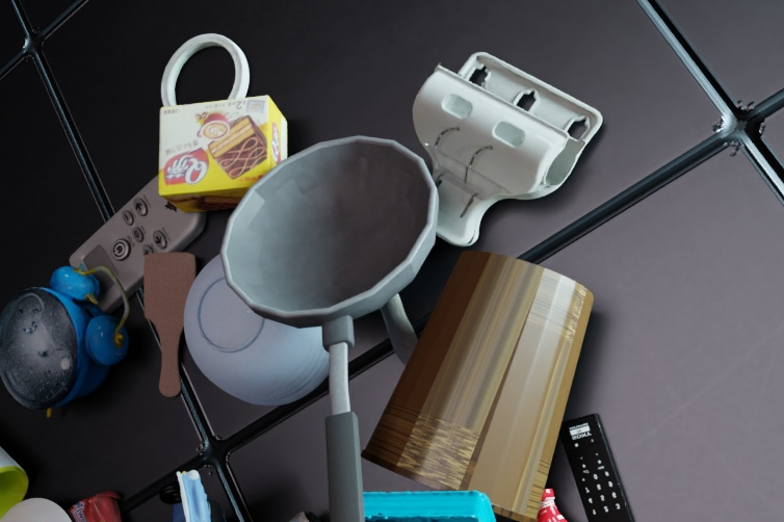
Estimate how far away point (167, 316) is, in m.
0.891
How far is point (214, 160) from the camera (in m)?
0.826
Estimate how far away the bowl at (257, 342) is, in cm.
82.4
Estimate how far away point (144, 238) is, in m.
0.918
